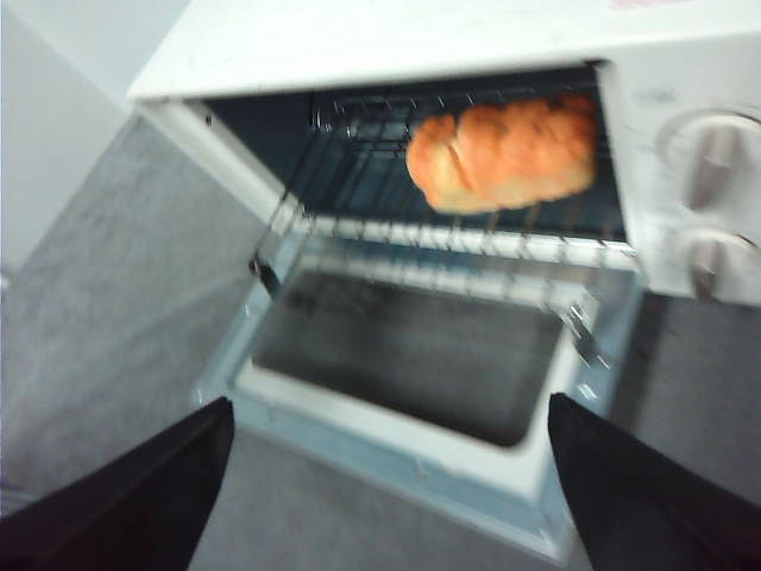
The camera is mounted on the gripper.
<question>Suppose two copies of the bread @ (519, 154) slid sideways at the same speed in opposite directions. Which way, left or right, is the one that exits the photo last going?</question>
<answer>Left.</answer>
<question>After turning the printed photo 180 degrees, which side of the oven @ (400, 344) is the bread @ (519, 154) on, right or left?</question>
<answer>Left.</answer>
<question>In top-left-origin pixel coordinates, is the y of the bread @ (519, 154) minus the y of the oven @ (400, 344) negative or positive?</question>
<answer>Negative.</answer>
